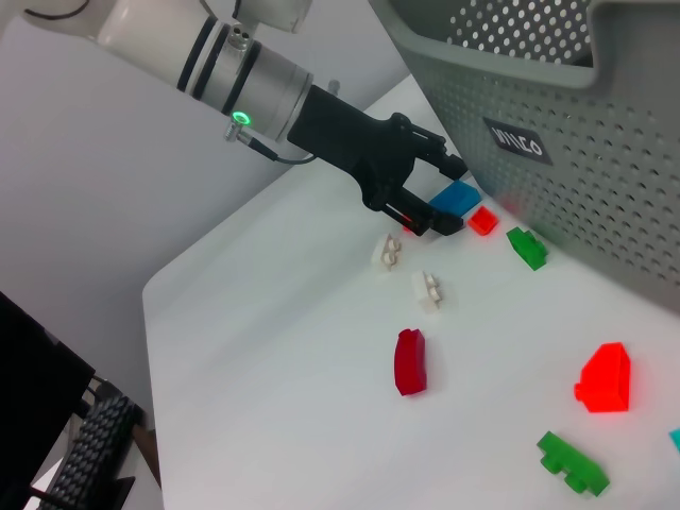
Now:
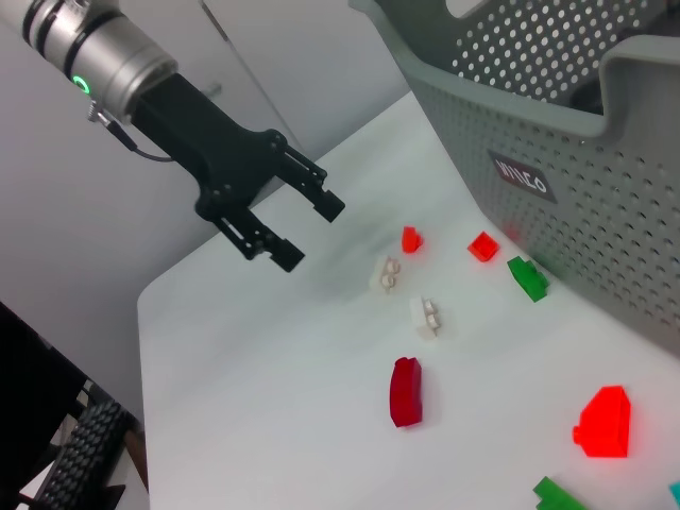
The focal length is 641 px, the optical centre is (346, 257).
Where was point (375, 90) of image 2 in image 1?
[371, 77]
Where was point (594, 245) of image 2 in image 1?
[590, 205]
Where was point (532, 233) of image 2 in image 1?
[530, 200]
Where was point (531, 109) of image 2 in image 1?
[525, 70]
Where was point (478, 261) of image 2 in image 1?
[478, 235]
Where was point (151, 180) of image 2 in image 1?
[151, 172]
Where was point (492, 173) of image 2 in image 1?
[489, 143]
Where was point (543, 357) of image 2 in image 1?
[544, 321]
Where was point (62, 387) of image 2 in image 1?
[71, 382]
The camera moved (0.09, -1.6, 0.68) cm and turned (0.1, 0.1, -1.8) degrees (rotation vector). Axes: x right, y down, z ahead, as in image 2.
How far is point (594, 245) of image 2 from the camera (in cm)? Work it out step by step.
Same point in image 1: (590, 205)
Lens distortion: small
Corrected for the turn = (590, 205) rotated by (-0.1, -0.1, 1.8) degrees = (590, 214)
Disparity in y = 214 - 245 = -31 px
Pixels from centre = 214 - 257 = -43 px
Depth = (focal length * move down - pixels from centre * move ahead) / disparity = (641 * (-1.6) - (-43) * 0.68) / (-31) = (-1025.6 - (-29.24)) / (-31) = -996.36 / (-31) = 32.1 cm
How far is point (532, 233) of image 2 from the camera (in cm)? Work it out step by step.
Same point in image 1: (530, 200)
Lens distortion: small
Corrected for the turn = (530, 200) rotated by (-0.1, -0.1, 1.8) degrees = (530, 207)
Disparity in y = 207 - 233 = -26 px
Pixels from centre = 207 - 257 = -50 px
Depth = (focal length * move down - pixels from centre * move ahead) / disparity = (641 * (-1.6) - (-50) * 0.68) / (-26) = (-1025.6 - (-34)) / (-26) = -991.6 / (-26) = 38.1 cm
